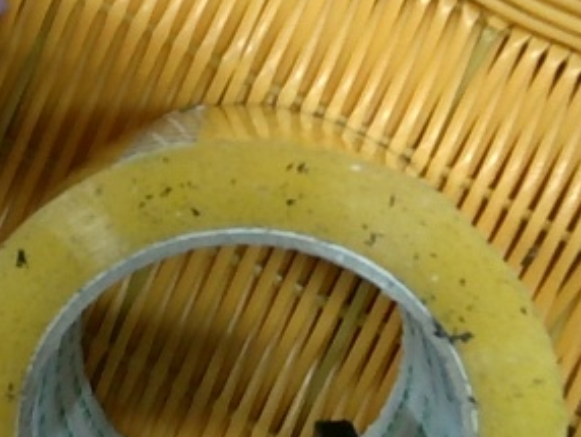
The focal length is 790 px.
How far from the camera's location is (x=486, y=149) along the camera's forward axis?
17.5 centimetres

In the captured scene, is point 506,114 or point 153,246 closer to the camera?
point 153,246

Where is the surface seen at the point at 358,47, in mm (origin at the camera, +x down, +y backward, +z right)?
(-36, -166, 14)

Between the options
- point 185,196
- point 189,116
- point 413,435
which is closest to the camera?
point 185,196

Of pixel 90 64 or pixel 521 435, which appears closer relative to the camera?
pixel 521 435

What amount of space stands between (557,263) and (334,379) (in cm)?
5.5

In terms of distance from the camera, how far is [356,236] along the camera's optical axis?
4.98 inches

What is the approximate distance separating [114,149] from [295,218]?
0.136 feet

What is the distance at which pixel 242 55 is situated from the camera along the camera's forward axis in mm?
164

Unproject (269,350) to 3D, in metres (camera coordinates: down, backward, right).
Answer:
(0.030, -0.183, -0.005)

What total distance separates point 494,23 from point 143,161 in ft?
0.289

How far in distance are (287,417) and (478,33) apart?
0.310 ft

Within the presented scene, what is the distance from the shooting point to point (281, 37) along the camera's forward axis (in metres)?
0.164

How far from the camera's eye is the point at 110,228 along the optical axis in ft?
0.399

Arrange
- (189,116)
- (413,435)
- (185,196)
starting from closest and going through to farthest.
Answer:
(185,196), (189,116), (413,435)

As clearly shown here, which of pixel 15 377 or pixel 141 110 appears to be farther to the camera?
pixel 141 110

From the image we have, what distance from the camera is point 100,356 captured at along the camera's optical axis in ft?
0.583

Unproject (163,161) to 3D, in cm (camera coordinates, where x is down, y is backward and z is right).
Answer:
(-0.9, -12.0, -2.0)

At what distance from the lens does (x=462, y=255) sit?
0.132 meters

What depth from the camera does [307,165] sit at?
0.123 meters

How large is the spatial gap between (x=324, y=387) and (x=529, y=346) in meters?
0.060

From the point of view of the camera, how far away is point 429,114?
0.172m

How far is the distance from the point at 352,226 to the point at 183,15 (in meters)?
0.064
